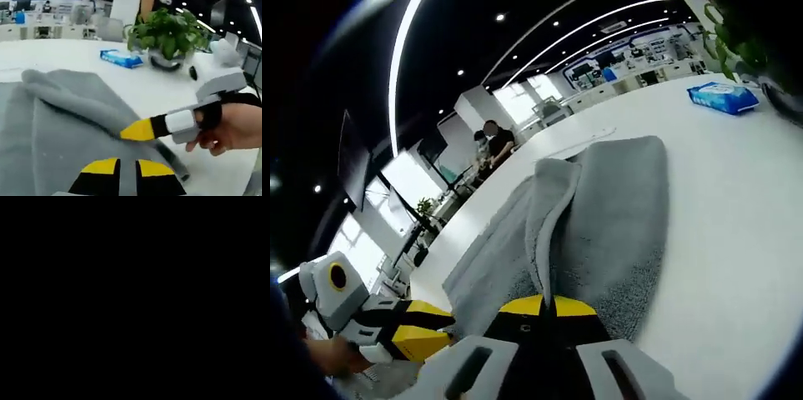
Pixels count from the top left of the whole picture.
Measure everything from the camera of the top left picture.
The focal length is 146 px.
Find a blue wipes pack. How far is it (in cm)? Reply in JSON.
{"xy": [121, 58], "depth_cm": 56.5}
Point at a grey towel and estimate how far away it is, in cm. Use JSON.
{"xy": [37, 138], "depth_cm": 17.0}
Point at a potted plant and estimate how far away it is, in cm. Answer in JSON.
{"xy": [171, 35], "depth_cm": 53.0}
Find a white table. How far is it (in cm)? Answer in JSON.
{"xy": [71, 53], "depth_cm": 60.8}
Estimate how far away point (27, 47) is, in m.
0.593
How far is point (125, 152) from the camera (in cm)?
19.0
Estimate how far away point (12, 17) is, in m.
3.125
